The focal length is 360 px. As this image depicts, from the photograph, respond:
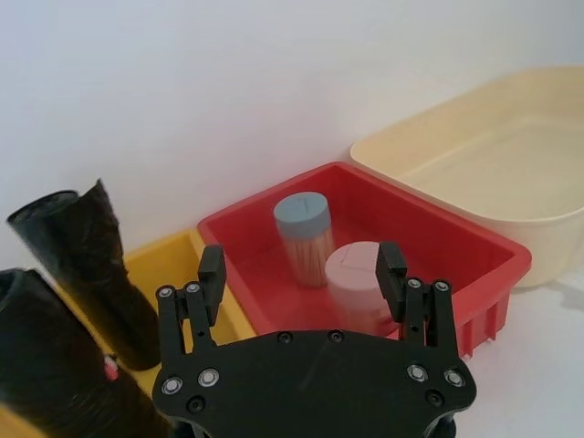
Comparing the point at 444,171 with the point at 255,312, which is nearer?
the point at 255,312

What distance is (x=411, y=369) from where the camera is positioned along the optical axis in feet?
0.347

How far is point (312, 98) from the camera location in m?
0.391

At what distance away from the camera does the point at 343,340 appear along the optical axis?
0.377ft

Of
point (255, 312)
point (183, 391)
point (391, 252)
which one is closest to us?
point (183, 391)

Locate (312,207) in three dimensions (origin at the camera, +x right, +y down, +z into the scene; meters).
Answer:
(0.017, -0.005, 0.316)

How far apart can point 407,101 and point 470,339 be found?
307mm

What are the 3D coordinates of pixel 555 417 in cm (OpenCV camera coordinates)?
(15.7, 12.3, 21.5)

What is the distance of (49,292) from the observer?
0.137 metres

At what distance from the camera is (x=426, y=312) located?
0.480 ft

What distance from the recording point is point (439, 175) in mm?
457

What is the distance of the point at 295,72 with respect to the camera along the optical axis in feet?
1.223

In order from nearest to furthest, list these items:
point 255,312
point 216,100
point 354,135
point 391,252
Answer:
1. point 391,252
2. point 255,312
3. point 216,100
4. point 354,135

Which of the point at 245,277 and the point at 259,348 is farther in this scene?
the point at 245,277

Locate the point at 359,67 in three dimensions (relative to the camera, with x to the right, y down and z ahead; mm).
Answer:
(73, -163, 401)

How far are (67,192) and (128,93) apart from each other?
0.111m

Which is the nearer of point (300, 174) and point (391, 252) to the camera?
point (391, 252)

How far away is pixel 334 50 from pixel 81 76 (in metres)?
0.243

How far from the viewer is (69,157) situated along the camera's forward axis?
12.39 inches

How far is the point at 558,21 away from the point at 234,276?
579 millimetres

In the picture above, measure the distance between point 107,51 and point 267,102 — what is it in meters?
0.151

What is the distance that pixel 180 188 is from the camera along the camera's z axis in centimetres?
36.7

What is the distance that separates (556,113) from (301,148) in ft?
1.168
